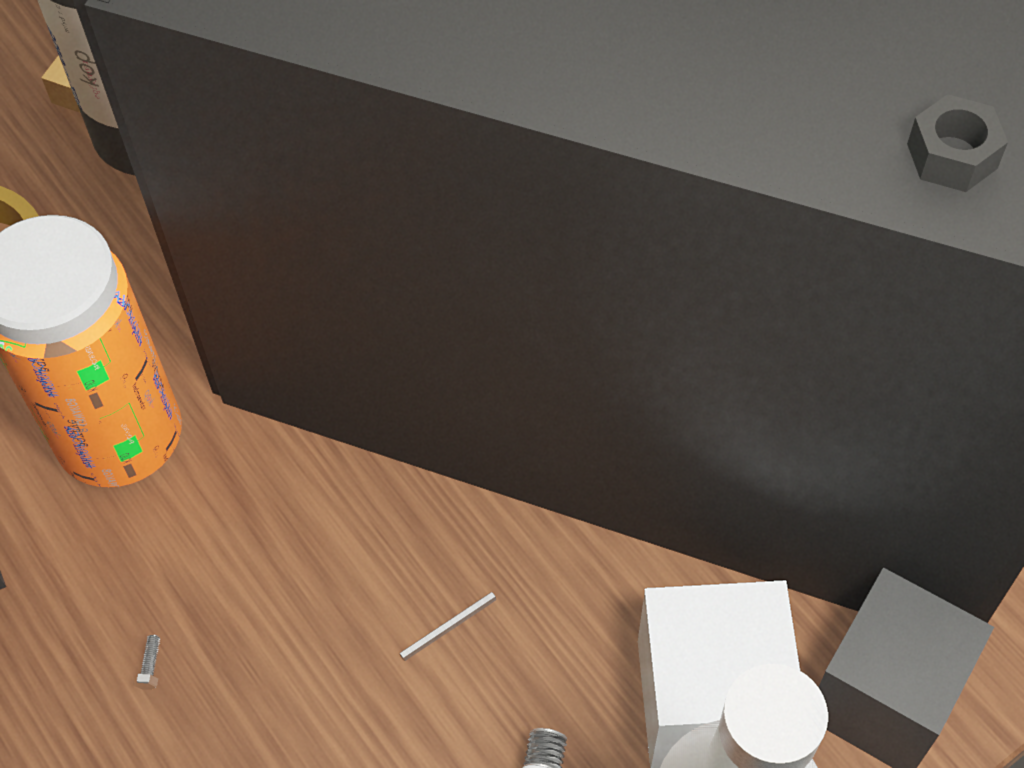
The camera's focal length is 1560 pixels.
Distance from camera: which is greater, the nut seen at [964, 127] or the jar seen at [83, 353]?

jar

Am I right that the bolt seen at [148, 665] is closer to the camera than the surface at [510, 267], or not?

No.

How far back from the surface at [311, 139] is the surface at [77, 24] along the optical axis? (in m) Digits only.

0.195

